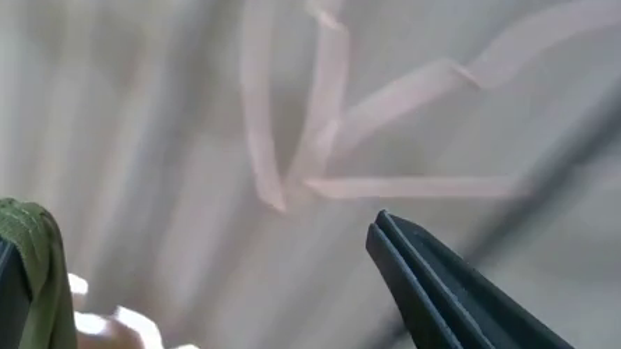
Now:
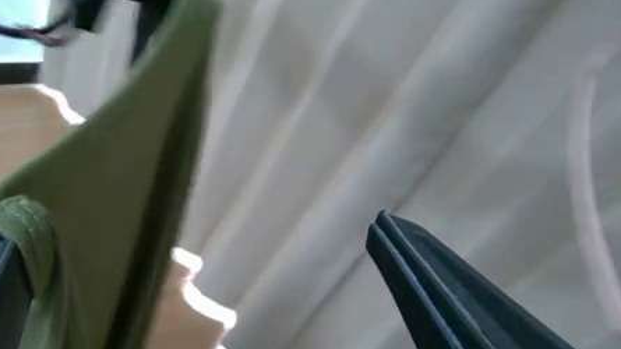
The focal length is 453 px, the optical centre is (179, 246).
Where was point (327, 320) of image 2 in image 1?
[158, 256]
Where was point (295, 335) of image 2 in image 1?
[137, 279]
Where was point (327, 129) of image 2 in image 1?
[102, 77]
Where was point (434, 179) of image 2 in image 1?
[204, 104]
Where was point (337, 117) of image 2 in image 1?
[107, 64]
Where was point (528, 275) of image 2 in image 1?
[293, 169]
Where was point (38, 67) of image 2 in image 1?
out of view
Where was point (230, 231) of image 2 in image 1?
[46, 199]
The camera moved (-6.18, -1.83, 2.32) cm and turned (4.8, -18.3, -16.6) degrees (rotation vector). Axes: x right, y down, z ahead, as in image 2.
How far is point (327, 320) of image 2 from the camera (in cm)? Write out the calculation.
Match in image 1: (158, 256)
Lens distortion: small
With the camera's turn undone = (158, 256) rotated by (-4.8, 18.3, 16.6) degrees = (296, 310)
Shift in x = 296 - 327 = -31 px
Pixels from centre = 296 - 179 = 117 px
Depth = (focal length · move right - pixels from centre · move ahead) / shift = (453 · (-6.18) - 117 · 2.32) / (-31) = (-2799.54 - 271.44) / (-31) = -3070.98 / (-31) = 99.1 cm
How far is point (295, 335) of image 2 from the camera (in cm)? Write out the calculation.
Match in image 1: (137, 279)
Lens distortion: small
With the camera's turn undone = (137, 279) rotated by (-4.8, 18.3, 16.6) degrees = (268, 326)
Shift in x = 268 - 295 = -27 px
Pixels from centre = 268 - 179 = 89 px
Depth = (focal length · move right - pixels from centre · move ahead) / shift = (453 · (-6.18) - 89 · 2.32) / (-27) = (-2799.54 - 206.48) / (-27) = -3006.02 / (-27) = 111.3 cm
